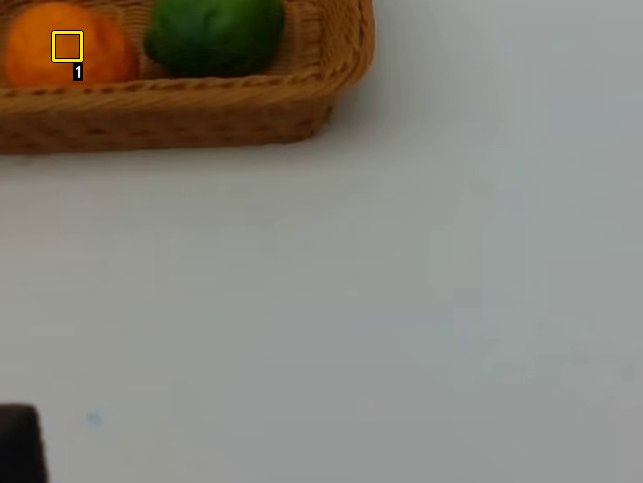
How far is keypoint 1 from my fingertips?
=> 43.7cm
